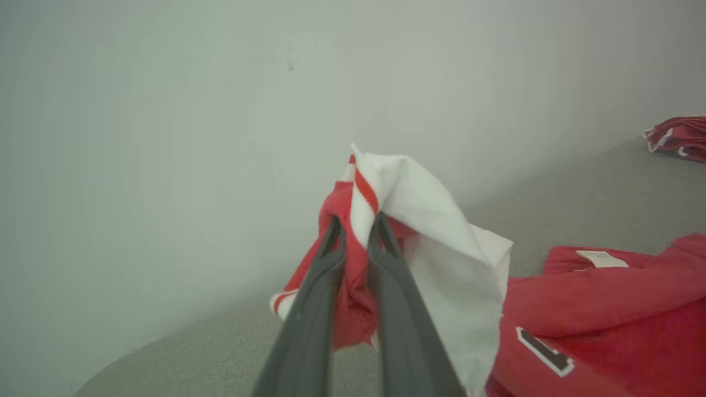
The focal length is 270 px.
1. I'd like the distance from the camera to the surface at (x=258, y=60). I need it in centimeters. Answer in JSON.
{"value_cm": 37.2}
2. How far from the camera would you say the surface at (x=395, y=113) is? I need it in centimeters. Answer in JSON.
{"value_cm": 45.3}
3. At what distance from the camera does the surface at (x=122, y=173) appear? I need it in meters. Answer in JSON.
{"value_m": 0.377}
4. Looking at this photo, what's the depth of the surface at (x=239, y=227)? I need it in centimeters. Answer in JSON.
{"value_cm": 45.6}
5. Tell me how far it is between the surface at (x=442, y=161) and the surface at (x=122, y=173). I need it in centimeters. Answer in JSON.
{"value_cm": 52.6}
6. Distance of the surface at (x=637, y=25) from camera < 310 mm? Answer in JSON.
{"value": false}
